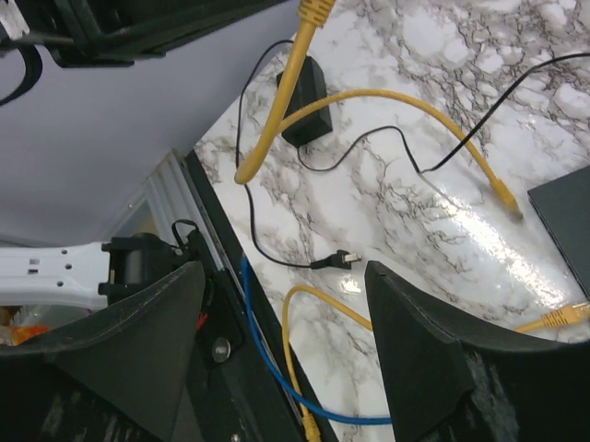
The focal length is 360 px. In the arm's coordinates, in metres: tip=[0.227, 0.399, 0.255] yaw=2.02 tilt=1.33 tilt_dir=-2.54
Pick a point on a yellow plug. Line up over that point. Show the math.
Yellow plug: pixel (568, 315)
Spot straight below the gripper: (429, 330)
Error right in the picture ≈ 0.107 m
Error up in the picture ≈ 0.001 m
Picture right, in the arm's axes = (cos(yaw), sin(yaw)) = (cos(2.02), sin(2.02)) = (-0.434, 0.901)
Picture up, in the arm's axes = (-sin(yaw), cos(yaw)) = (-0.901, -0.434)
Move = error right × picture right + error up × picture up = 0.107 × (-0.434, 0.901) + 0.001 × (-0.901, -0.434) = (-0.047, 0.096) m
Goal = tip + move = (0.227, 0.399) + (-0.047, 0.096) = (0.180, 0.495) m
Distance to move = √((-0.047)² + 0.096²) = 0.107 m
Lined up to begin with (within 0.02 m)? 0.107 ≥ 0.02, so no
